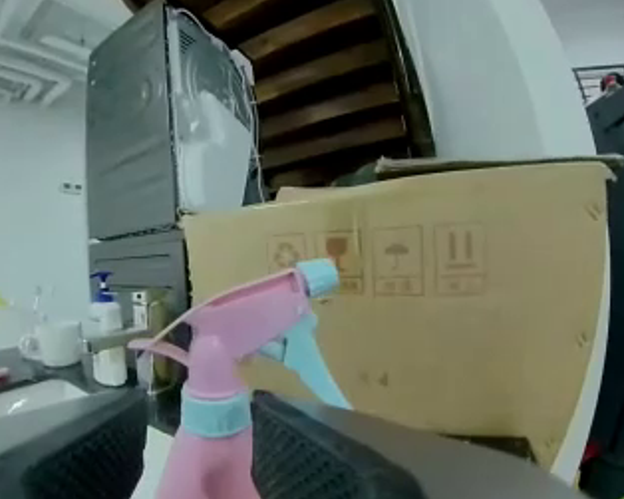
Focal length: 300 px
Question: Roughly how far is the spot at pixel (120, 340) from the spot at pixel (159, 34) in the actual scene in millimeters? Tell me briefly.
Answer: Roughly 953 millimeters in a straight line.

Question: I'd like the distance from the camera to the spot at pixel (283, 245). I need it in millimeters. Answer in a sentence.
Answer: The camera is 360 millimeters from the spot at pixel (283, 245).

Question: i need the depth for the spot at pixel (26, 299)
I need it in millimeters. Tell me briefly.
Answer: 1564 millimeters from the camera.

